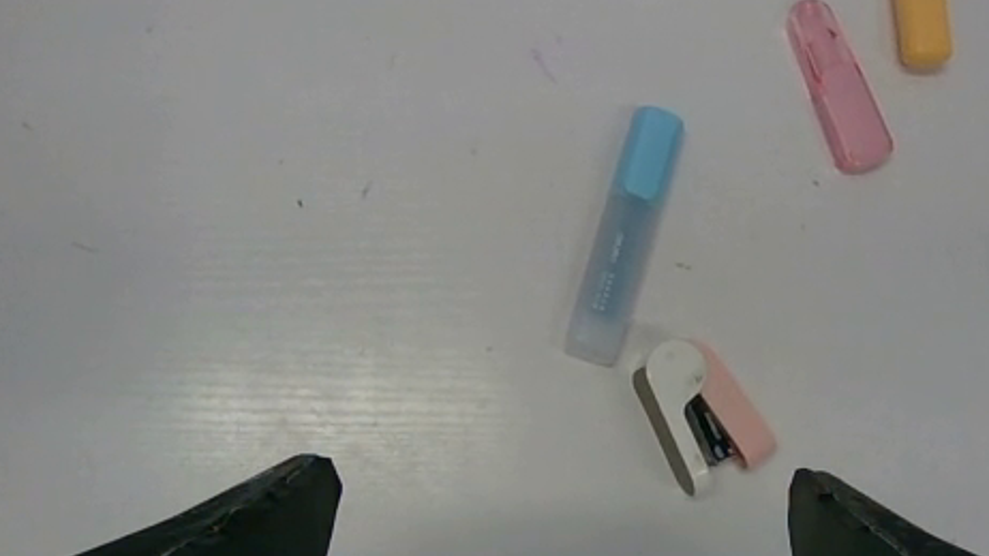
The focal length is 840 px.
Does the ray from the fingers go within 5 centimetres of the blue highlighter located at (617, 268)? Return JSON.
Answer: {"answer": false}
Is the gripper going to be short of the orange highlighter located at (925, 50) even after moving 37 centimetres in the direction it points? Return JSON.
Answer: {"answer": false}
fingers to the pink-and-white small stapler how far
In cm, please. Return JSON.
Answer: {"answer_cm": 20.7}
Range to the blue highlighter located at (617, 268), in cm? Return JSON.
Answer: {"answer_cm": 36.3}
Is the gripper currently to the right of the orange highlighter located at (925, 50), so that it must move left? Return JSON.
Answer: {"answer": false}
